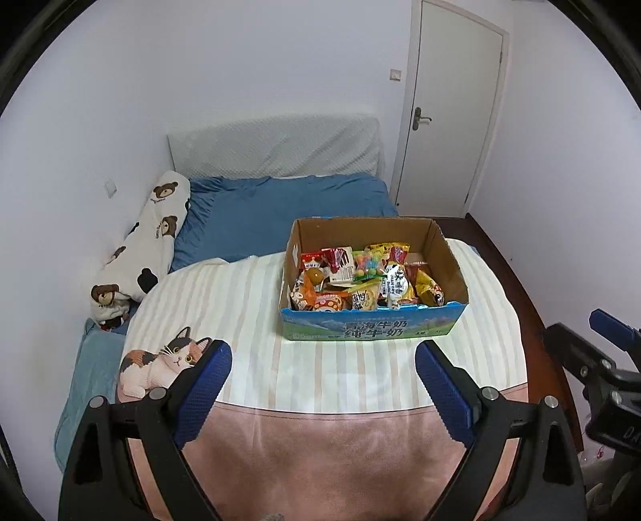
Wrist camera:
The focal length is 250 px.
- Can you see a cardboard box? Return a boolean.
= true
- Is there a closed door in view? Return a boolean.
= true
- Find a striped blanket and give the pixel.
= (240, 305)
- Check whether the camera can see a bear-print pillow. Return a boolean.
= true
